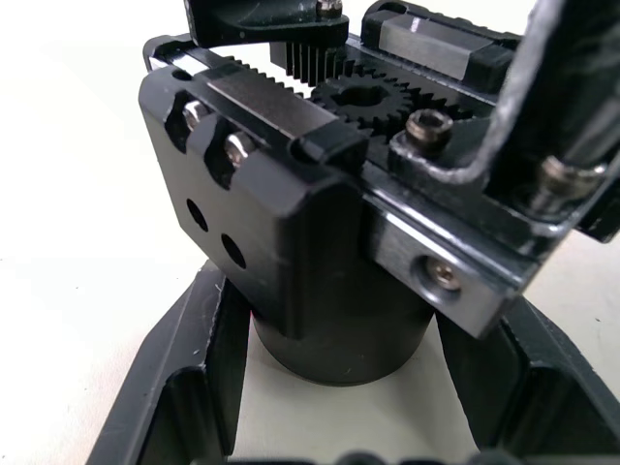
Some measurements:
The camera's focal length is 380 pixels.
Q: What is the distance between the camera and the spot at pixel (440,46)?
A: 6.2cm
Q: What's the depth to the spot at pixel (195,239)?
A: 6.7cm
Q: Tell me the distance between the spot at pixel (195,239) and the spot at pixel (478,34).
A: 6.0cm
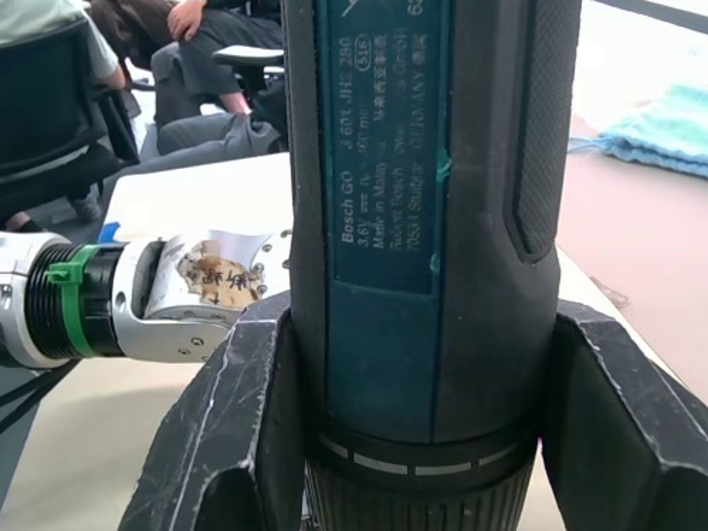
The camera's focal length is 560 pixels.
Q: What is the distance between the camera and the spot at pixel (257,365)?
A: 6.9cm
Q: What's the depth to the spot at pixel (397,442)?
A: 7.5cm
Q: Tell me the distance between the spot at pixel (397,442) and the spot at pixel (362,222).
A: 3.1cm
